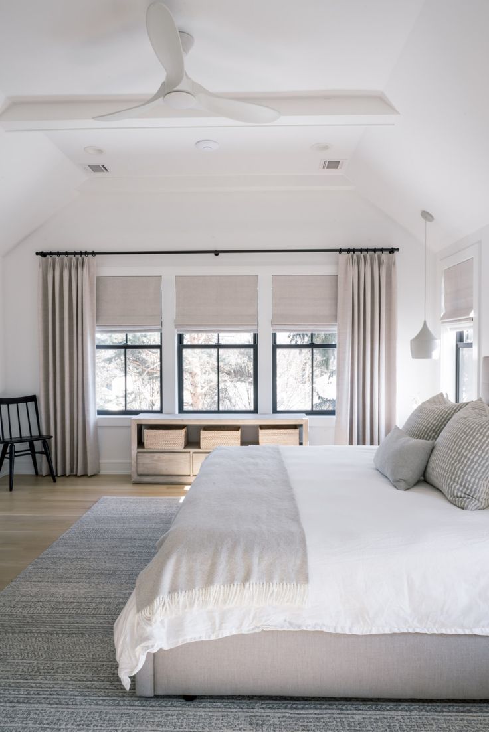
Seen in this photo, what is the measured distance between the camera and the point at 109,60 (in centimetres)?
264

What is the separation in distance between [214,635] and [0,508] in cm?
296

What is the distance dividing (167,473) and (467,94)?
3.81 metres

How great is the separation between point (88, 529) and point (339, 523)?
224cm

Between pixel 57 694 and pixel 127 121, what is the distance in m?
3.34

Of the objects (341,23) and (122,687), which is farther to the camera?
(341,23)

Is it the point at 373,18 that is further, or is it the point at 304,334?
the point at 304,334

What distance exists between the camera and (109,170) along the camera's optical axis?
4.33 metres

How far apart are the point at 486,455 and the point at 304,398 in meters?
2.95

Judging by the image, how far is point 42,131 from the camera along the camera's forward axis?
11.1 ft

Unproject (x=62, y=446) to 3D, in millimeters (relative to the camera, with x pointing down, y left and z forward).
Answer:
(847, 1905, 4789)

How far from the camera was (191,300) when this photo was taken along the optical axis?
481 centimetres

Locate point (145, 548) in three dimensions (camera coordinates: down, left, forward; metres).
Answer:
(1.21, 0.66, 3.04)

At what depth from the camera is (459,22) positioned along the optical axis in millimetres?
2133

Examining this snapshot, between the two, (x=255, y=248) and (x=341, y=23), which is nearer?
(x=341, y=23)

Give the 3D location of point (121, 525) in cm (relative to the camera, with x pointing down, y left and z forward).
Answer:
(120, 92, 344)

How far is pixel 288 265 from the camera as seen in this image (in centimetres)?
473

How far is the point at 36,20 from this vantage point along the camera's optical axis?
2.33m

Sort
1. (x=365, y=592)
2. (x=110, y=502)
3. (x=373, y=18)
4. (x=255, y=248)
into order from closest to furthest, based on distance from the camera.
(x=365, y=592) < (x=373, y=18) < (x=110, y=502) < (x=255, y=248)

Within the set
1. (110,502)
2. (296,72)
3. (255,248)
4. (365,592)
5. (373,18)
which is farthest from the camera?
(255,248)

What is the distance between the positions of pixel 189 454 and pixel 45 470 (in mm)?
1569

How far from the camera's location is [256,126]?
3357 millimetres

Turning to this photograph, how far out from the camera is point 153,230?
4770 millimetres
